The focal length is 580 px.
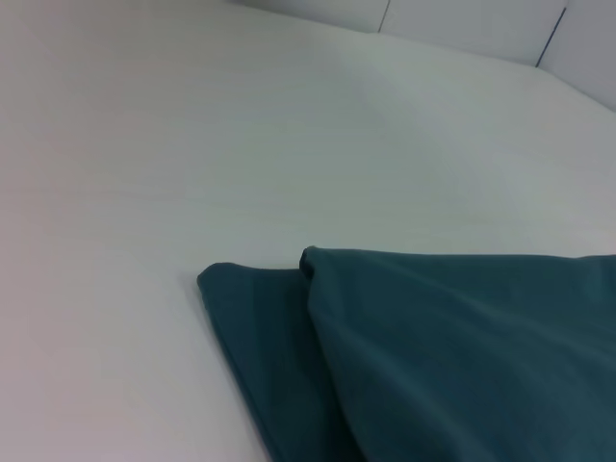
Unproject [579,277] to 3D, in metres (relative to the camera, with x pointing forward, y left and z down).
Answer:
(0.458, -0.215, 0.033)

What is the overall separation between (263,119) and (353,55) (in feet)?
1.156

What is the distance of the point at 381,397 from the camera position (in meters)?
0.280

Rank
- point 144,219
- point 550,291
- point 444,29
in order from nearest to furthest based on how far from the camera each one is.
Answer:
1. point 144,219
2. point 550,291
3. point 444,29

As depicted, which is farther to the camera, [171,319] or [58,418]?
[171,319]

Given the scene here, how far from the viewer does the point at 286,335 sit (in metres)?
0.307

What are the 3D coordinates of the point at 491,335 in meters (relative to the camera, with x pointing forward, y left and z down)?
(0.357, -0.115, 0.061)

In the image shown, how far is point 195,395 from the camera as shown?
26.0 cm

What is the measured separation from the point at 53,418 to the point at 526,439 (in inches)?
8.56

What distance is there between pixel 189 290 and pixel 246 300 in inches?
1.24

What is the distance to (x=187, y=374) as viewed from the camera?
0.878 ft

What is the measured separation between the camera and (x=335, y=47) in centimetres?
85.1

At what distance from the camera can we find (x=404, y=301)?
1.183ft

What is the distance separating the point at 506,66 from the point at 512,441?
0.948m

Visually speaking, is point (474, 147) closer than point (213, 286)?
No

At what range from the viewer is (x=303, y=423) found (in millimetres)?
266

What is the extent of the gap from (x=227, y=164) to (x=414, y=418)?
0.249m

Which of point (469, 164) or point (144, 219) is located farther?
point (469, 164)

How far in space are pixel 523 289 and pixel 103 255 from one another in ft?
0.929

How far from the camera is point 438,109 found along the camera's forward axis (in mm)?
741

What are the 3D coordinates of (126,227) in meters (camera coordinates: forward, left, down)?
(0.344, 0.102, -0.004)

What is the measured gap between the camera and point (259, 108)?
565 millimetres

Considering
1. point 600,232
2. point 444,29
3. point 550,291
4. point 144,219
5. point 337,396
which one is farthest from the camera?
point 444,29
